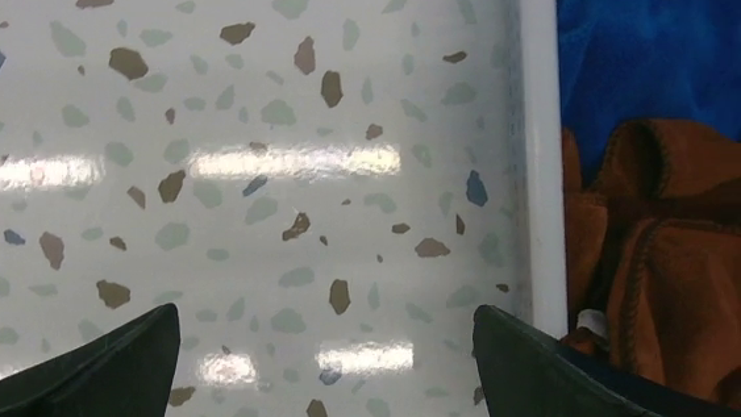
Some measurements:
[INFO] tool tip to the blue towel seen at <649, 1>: 21.5 centimetres
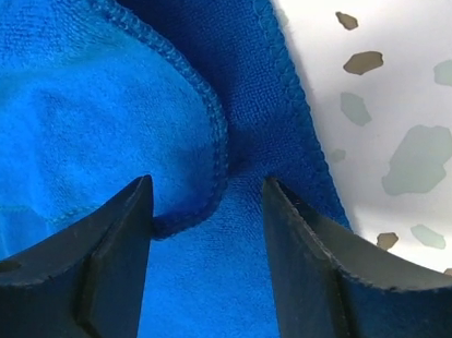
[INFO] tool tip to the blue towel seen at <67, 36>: 6.7 centimetres
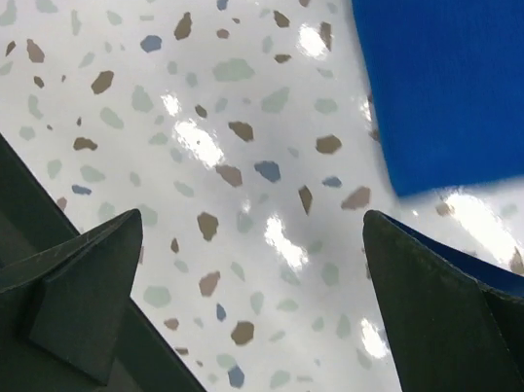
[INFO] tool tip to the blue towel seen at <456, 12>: 17.9 centimetres
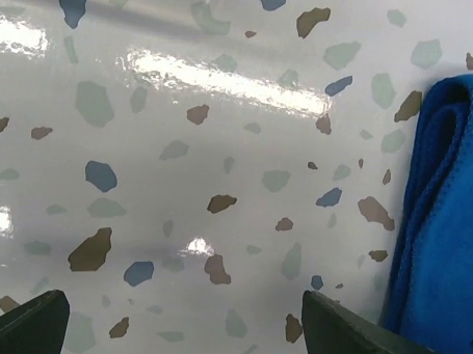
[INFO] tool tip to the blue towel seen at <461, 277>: 18.9 centimetres
